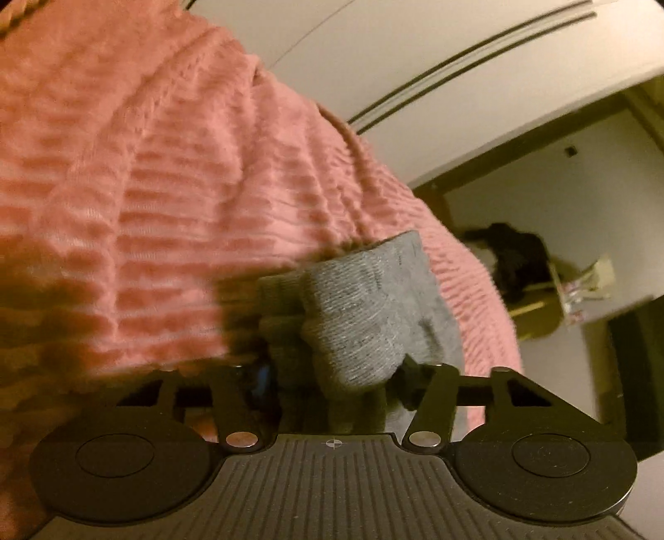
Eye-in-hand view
the spot at pixel column 451, row 56 z-depth: 32 inches
the spot at pixel column 249, row 179 depth estimate: 7 inches
additional distance the spot at pixel column 467, row 58 beyond the spot at pixel column 78, row 334: 28 inches
